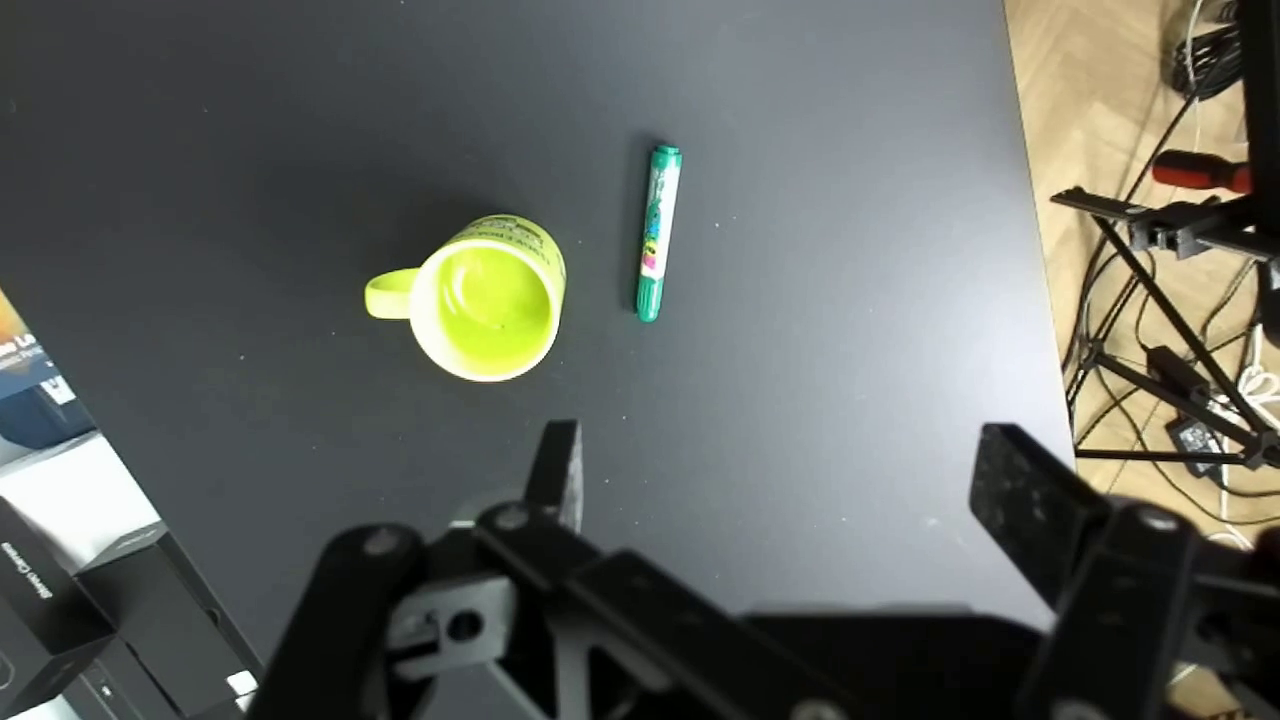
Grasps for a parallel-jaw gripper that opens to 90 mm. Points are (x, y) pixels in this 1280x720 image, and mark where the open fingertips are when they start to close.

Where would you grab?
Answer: [[474, 304], [575, 300]]

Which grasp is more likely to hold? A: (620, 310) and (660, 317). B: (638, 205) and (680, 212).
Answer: B

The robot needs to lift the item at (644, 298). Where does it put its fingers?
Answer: [[629, 233], [682, 239]]

